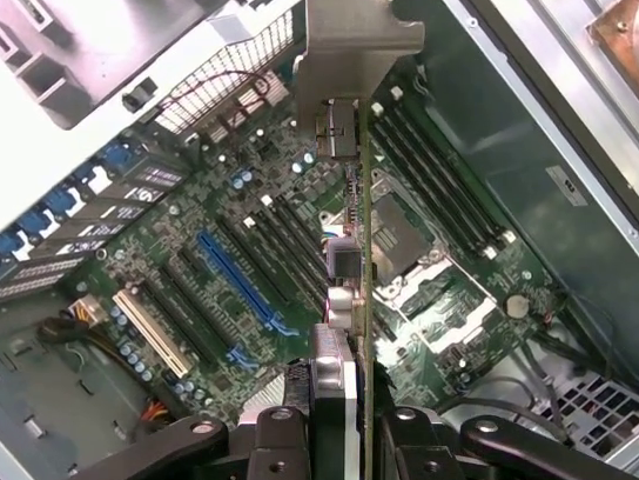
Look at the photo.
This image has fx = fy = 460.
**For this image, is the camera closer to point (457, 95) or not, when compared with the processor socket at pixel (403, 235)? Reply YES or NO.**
YES.

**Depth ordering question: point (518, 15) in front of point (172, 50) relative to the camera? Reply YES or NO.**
NO.

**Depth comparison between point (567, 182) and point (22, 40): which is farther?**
Point (22, 40).

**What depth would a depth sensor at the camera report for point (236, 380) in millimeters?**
386 mm.

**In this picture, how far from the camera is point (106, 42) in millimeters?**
387 mm.

